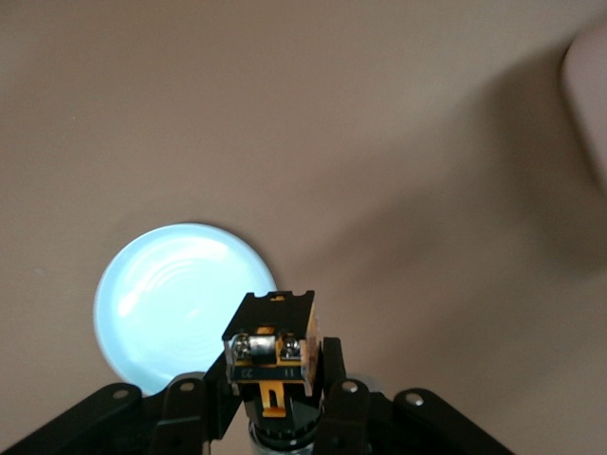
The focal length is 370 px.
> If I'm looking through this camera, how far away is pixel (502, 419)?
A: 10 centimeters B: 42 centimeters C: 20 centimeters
B
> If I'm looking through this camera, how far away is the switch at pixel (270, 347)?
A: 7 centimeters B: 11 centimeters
B
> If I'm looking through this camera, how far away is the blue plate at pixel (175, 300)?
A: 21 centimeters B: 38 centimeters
B
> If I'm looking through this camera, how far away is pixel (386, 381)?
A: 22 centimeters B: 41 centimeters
B
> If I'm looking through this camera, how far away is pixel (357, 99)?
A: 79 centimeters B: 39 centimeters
B
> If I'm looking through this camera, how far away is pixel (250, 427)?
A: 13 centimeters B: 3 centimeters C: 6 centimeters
A
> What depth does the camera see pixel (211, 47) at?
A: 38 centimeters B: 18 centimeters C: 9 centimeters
A
